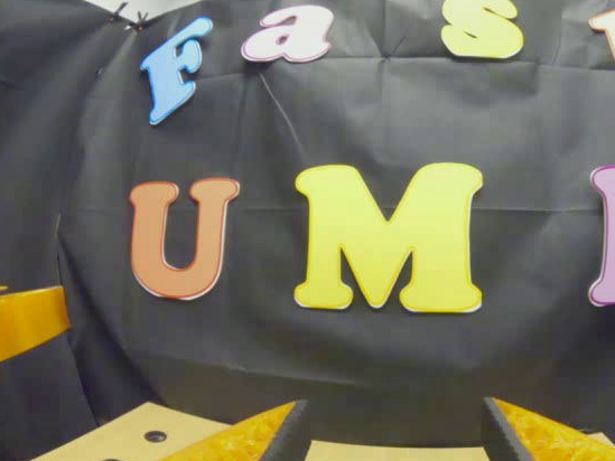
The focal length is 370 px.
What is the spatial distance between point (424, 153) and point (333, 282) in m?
0.33

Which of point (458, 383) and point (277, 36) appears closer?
point (458, 383)

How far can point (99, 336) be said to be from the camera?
2.477ft

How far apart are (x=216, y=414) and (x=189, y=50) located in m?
1.00

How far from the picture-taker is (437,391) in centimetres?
57.9

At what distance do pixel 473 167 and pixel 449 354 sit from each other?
398 mm

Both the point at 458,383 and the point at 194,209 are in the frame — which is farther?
the point at 194,209

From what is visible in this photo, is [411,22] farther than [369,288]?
Yes

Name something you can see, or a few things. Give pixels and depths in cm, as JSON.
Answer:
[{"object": "black cloth wall", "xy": [393, 366], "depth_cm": 60.5}]

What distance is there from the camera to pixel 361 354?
625mm

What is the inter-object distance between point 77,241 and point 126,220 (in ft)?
0.47

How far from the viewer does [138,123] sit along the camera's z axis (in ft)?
2.59

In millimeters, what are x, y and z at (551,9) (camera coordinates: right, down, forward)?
(568, -673, 597)

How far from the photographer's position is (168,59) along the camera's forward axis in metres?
0.81

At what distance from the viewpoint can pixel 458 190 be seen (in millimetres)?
611

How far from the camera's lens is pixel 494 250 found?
576mm

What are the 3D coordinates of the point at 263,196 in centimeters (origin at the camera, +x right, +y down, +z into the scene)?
(-9.0, -7.8, 72.5)

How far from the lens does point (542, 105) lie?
0.58 m
